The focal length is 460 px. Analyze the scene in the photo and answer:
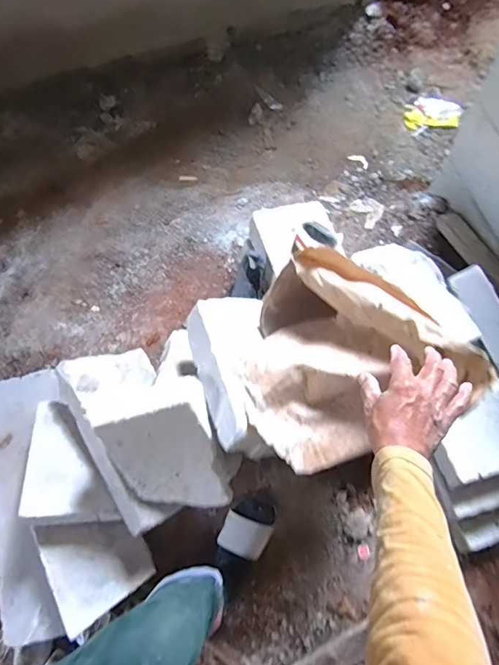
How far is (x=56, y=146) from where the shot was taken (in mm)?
1632

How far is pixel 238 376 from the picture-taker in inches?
30.32

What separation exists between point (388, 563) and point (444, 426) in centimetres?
17.7

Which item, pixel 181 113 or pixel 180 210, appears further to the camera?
pixel 181 113

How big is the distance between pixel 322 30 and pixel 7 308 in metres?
1.486

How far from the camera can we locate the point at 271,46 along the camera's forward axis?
170.6 centimetres

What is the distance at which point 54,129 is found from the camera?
1649 millimetres

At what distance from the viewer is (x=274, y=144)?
1.627 metres

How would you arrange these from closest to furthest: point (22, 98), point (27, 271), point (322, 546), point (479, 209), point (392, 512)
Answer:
point (392, 512) → point (322, 546) → point (479, 209) → point (27, 271) → point (22, 98)

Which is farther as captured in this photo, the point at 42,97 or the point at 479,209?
the point at 42,97

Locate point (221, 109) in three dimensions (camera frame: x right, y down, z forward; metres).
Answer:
(-0.100, -0.810, 1.659)

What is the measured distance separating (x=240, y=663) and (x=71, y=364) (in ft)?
2.565

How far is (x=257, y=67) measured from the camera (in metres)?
1.705

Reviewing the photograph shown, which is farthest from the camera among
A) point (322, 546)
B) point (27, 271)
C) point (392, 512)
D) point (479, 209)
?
point (27, 271)

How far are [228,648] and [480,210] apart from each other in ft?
4.201

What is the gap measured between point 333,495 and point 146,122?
1.375 metres

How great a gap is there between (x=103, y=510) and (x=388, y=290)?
772 mm

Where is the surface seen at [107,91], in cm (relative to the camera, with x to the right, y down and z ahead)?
(-51.0, -87.0, 164.8)

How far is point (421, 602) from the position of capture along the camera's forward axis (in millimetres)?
323

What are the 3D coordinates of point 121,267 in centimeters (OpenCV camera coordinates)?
(-38.6, -19.7, 138.6)

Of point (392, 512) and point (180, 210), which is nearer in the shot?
point (392, 512)

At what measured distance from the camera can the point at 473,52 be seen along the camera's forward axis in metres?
1.773

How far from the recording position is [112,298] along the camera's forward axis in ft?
4.385
